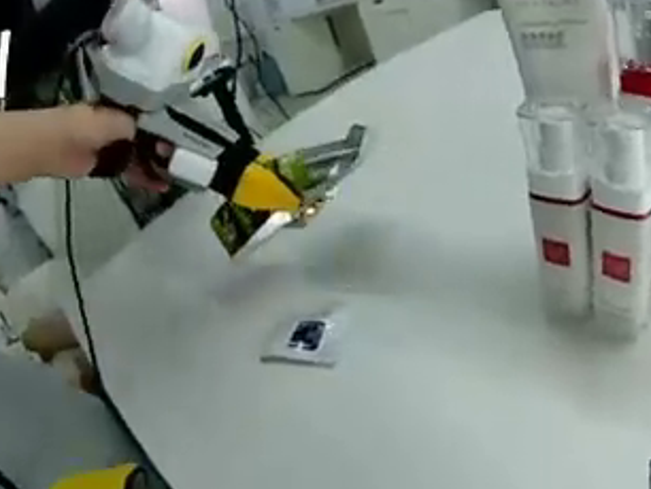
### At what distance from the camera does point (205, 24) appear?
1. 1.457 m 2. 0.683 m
2. 0.683 m

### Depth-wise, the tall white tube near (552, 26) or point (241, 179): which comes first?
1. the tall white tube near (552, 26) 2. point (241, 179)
1. the tall white tube near (552, 26)

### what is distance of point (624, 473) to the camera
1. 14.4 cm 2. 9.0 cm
1. 14.4 cm

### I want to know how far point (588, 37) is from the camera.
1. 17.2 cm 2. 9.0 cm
1. 17.2 cm

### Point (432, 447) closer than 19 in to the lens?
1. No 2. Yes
2. Yes

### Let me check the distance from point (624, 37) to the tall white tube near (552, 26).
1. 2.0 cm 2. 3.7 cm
2. 3.7 cm

